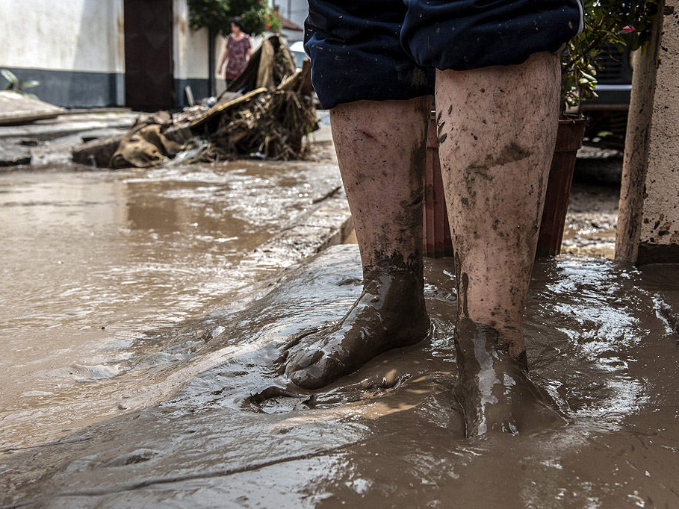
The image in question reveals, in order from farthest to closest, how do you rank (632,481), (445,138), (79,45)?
(79,45) → (445,138) → (632,481)

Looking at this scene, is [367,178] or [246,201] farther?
[246,201]

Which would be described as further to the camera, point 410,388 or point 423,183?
point 423,183

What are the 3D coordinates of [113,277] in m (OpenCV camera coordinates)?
(-0.87, 0.09, 2.44)

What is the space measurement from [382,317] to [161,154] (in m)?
6.23

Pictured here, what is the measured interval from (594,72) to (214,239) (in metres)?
1.93

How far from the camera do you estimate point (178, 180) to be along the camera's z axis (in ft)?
18.2

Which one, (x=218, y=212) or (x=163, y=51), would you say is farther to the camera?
(x=163, y=51)

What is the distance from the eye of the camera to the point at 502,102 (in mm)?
1009

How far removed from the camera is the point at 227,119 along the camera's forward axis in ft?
23.8

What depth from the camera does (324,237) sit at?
316 centimetres

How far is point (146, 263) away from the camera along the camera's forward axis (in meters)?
2.67

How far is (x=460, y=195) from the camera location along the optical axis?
1.06 meters

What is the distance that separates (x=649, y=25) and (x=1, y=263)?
99.9 inches

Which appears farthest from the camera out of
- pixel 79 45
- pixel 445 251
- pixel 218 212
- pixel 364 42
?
pixel 79 45

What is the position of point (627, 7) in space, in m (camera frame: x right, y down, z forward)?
(0.89, -0.77, 1.94)

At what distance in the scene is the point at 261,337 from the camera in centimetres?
145

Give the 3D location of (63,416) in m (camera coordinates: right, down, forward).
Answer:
(-0.49, 0.29, 1.12)

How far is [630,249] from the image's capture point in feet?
6.58

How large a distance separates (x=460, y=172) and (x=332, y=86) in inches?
17.5

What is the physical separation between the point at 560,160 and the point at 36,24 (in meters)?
12.2

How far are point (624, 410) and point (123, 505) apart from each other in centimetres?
77

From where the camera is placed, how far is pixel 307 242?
305 centimetres
